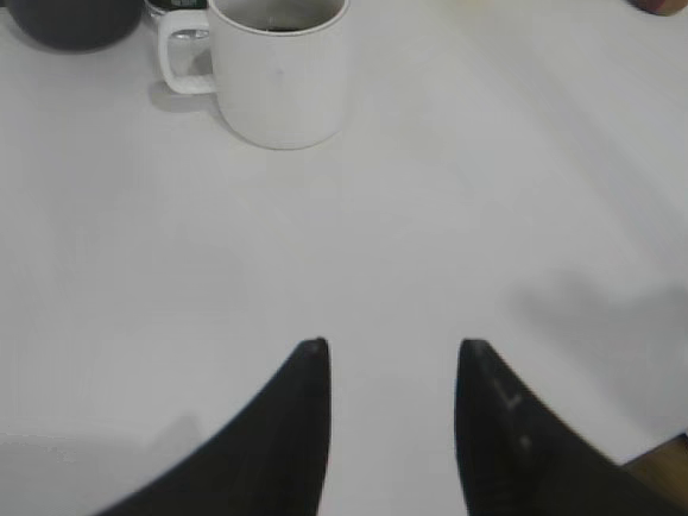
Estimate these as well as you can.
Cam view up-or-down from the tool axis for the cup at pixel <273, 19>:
up
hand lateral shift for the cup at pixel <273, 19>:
7.5 cm left
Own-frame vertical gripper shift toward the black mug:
up
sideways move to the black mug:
20.6 cm left
